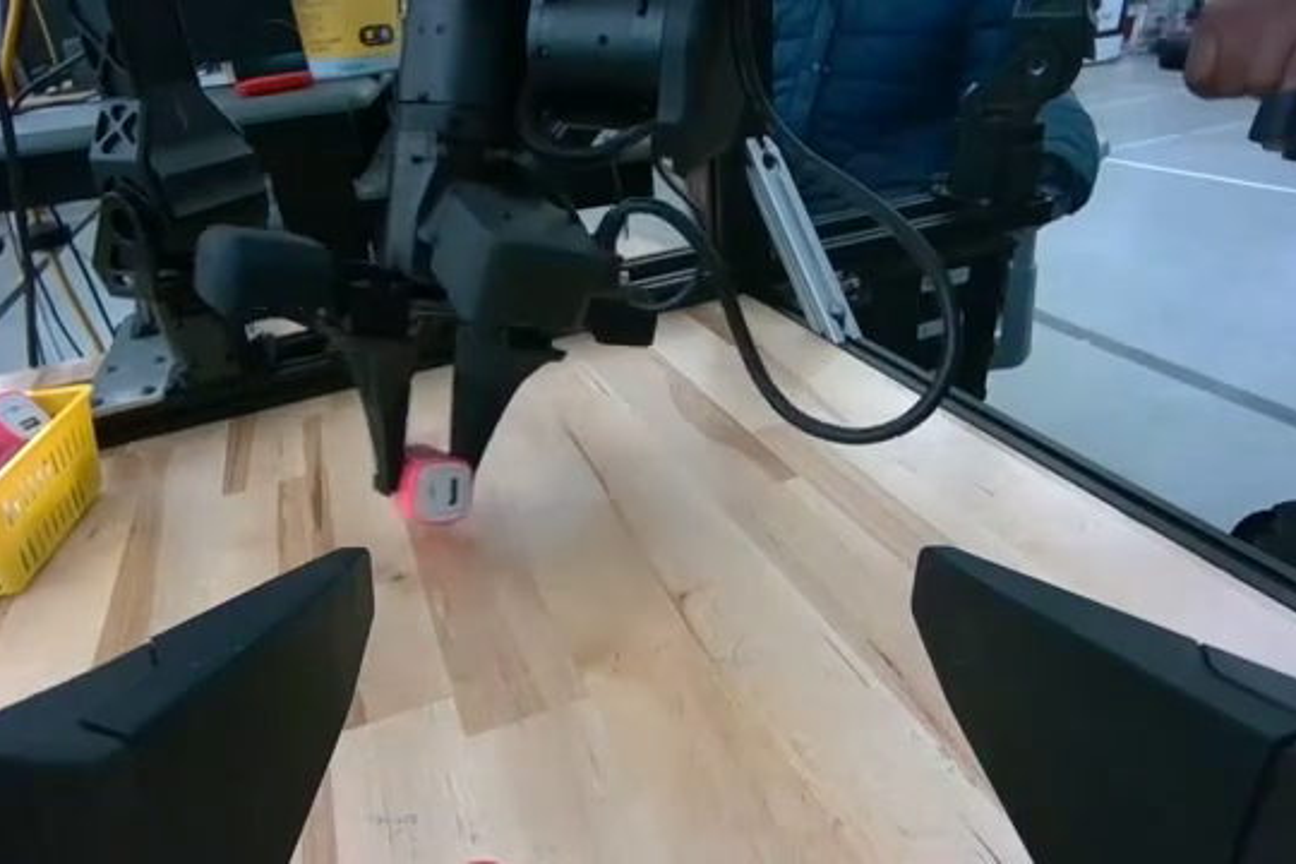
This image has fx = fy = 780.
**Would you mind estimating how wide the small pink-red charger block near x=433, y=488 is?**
3.2 cm

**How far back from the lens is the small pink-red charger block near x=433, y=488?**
33.5 cm

